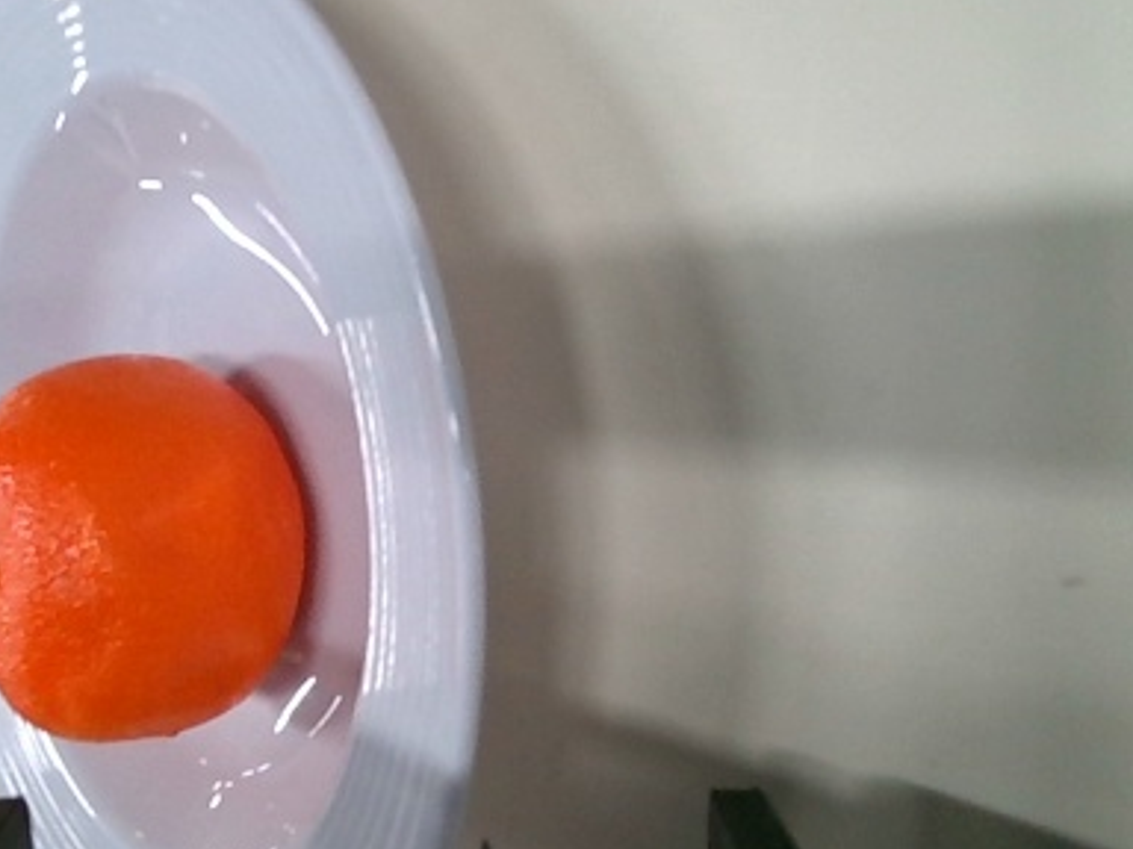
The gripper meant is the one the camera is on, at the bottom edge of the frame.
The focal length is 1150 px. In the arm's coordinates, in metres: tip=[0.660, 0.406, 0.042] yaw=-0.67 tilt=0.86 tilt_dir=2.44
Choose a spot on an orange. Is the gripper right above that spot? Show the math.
Orange: pixel (125, 514)
Going straight down, the gripper lands at: (426, 788)
Error right in the picture ≈ -0.058 m
Error up in the picture ≈ 0.037 m
Picture right, in the arm's axes = (cos(yaw), sin(yaw)) = (cos(-0.67), sin(-0.67)) = (0.784, -0.621)
Picture up, in the arm's axes = (-sin(yaw), cos(yaw)) = (0.621, 0.784)
Move = error right × picture right + error up × picture up = -0.058 × (0.784, -0.621) + 0.037 × (0.621, 0.784) = (-0.022, 0.065) m
Target = tip + move = (0.660, 0.406) + (-0.022, 0.065) = (0.638, 0.471) m
Length of the move = √((-0.022)² + 0.065²) = 0.069 m
Lined up (within 0.02 m)? 0.069 ≥ 0.02, so no
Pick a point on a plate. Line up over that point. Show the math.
Plate: pixel (163, 181)
Going straight down, the gripper lands at: (426, 788)
Error right in the picture ≈ -0.107 m
Error up in the picture ≈ 0.099 m
Picture right, in the arm's axes = (cos(yaw), sin(yaw)) = (cos(-0.67), sin(-0.67)) = (0.784, -0.621)
Picture up, in the arm's axes = (-sin(yaw), cos(yaw)) = (0.621, 0.784)
Move = error right × picture right + error up × picture up = -0.107 × (0.784, -0.621) + 0.099 × (0.621, 0.784) = (-0.022, 0.144) m
Target = tip + move = (0.660, 0.406) + (-0.022, 0.144) = (0.638, 0.550) m
Length of the move = √((-0.022)² + 0.144²) = 0.146 m
Already lined up (within 0.02 m)? 0.146 ≥ 0.02, so no
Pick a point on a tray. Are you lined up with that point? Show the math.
Tray: pixel (786, 22)
Going straight down, the gripper lands at: (426, 788)
Error right in the picture ≈ 0.042 m
Error up in the picture ≈ 0.108 m
Picture right, in the arm's axes = (cos(yaw), sin(yaw)) = (cos(-0.67), sin(-0.67)) = (0.784, -0.621)
Picture up, in the arm's axes = (-sin(yaw), cos(yaw)) = (0.621, 0.784)
Move = error right × picture right + error up × picture up = 0.042 × (0.784, -0.621) + 0.108 × (0.621, 0.784) = (0.100, 0.059) m
Target = tip + move = (0.660, 0.406) + (0.100, 0.059) = (0.760, 0.465) m
Length of the move = √(0.100² + 0.059²) = 0.116 m
Lined up (within 0.02 m)? 0.116 ≥ 0.02, so no
